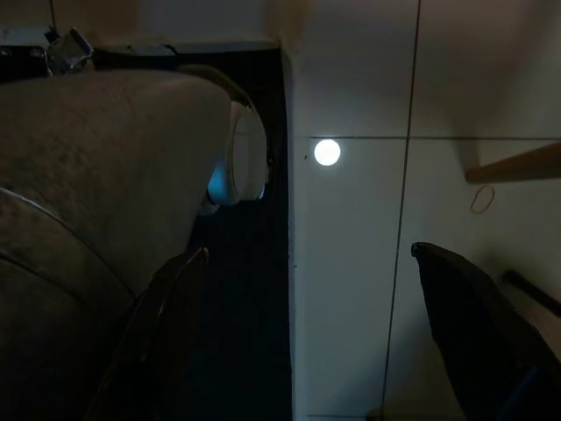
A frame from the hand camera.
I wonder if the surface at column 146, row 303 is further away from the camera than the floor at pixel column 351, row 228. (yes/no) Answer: no
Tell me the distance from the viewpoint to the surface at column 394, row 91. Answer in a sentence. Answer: The camera is 58.1 centimetres from the surface at column 394, row 91.
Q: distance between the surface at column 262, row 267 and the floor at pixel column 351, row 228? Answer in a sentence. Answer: They're about 17.8 centimetres apart.
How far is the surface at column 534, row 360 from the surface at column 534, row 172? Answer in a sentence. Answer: That's roughly 51.6 centimetres.
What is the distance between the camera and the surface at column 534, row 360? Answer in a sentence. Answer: It's roughly 6.6 centimetres from the lens.
